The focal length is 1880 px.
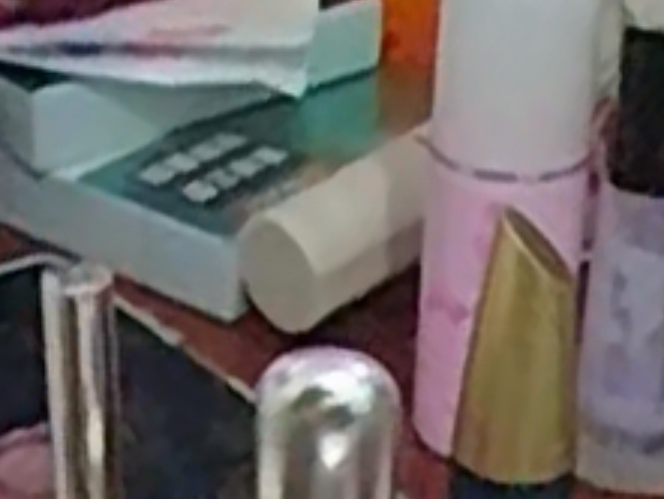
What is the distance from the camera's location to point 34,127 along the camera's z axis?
1.774ft

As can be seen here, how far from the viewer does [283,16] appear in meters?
0.593

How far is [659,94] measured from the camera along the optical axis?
16.43 inches

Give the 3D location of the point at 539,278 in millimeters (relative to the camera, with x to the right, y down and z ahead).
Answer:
(35, 5, 324)

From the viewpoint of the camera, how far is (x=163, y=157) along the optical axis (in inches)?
22.04

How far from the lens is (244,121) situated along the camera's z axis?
57.4 cm

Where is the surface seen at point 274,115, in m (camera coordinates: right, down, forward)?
(-0.018, -0.041, 0.581)

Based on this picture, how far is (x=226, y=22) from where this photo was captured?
0.582 m

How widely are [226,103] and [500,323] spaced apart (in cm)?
25.3

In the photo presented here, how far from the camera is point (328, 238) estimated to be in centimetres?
49.7

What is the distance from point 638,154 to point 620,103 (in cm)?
1.2

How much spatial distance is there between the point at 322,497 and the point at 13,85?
0.818 ft

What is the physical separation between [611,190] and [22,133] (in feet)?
0.616

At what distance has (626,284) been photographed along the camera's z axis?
442 millimetres

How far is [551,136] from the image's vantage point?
436 mm

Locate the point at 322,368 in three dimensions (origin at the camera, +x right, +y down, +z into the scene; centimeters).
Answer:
(-0.2, 2.0, 31.4)

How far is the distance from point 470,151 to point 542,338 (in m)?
0.116
